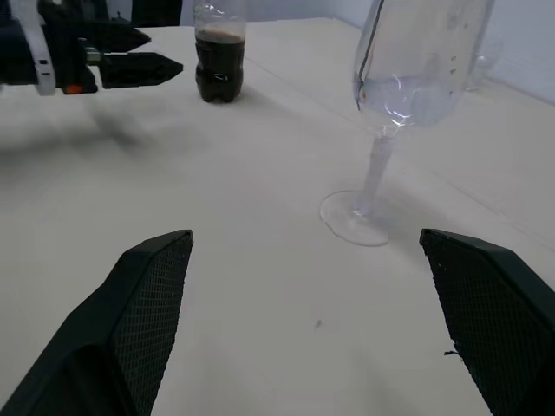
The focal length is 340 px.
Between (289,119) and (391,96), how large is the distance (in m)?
0.23

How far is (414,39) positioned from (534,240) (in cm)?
23.1

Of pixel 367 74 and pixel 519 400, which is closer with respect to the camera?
pixel 519 400

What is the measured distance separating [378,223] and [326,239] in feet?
0.17

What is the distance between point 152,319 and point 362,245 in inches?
8.50

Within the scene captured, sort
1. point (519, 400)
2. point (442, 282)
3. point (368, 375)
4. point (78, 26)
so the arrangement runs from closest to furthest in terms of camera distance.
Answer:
point (519, 400) < point (442, 282) < point (368, 375) < point (78, 26)

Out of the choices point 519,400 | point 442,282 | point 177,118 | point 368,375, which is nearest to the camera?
point 519,400

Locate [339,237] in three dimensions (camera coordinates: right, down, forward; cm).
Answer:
(5.2, 2.5, 26.9)

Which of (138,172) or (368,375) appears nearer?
(368,375)

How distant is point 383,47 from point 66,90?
9.91 inches

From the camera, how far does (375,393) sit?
0.18 meters

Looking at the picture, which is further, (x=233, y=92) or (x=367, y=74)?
(x=233, y=92)

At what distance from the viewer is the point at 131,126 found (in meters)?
0.35

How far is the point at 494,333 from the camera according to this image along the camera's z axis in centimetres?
7.0

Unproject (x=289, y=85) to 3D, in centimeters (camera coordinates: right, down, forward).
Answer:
(2.4, -17.4, 49.4)

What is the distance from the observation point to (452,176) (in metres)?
0.36

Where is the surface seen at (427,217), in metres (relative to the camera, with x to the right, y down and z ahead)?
(0.137, 0.011, 0.302)

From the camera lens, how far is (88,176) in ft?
0.95

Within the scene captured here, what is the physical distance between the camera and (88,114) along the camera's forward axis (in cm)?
36.2

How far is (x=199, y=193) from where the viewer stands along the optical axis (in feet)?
0.94

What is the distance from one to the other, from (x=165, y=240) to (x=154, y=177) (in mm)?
224

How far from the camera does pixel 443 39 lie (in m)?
0.17

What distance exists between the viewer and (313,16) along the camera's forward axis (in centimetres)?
90.3
